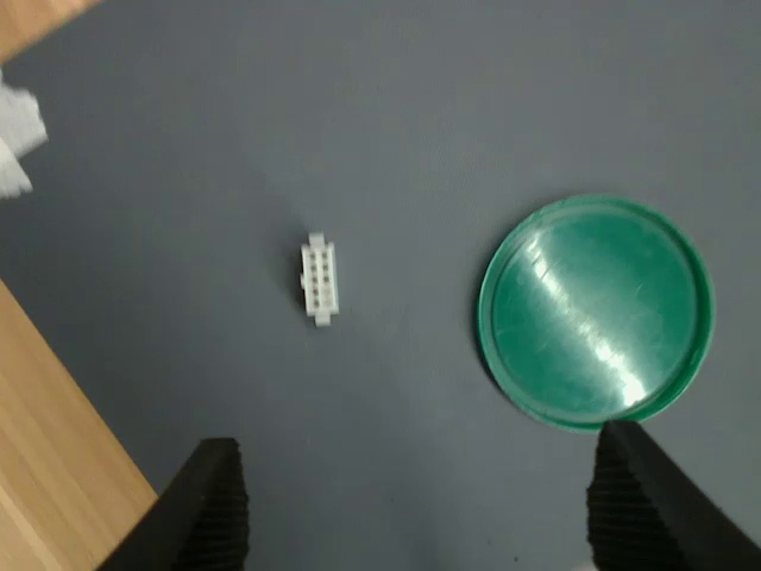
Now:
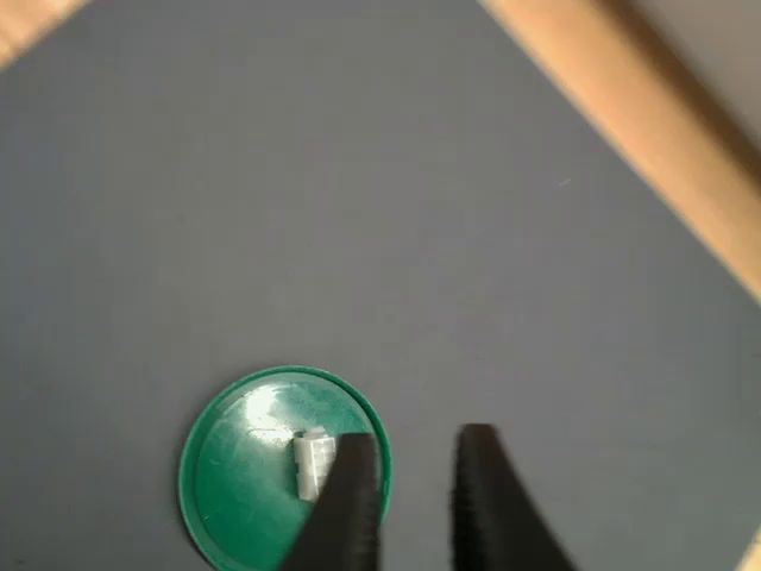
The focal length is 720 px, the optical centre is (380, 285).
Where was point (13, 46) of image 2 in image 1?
out of view
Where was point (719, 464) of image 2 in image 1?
out of view
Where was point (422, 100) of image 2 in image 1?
out of view
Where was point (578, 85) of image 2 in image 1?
out of view
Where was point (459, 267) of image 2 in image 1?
out of view
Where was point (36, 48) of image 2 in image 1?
out of view
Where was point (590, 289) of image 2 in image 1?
out of view
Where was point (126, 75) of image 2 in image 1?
out of view
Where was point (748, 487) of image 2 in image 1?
out of view
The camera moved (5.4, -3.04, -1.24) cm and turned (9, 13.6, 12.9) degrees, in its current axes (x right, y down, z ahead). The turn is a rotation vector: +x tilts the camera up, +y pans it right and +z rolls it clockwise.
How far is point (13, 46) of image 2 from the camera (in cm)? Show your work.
Same point in image 1: out of view, so can't triangulate
Depth by eye ≈ 28.9 cm
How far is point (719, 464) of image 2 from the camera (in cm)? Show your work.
Same point in image 1: out of view, so can't triangulate
Depth by eye ≈ 34.4 cm
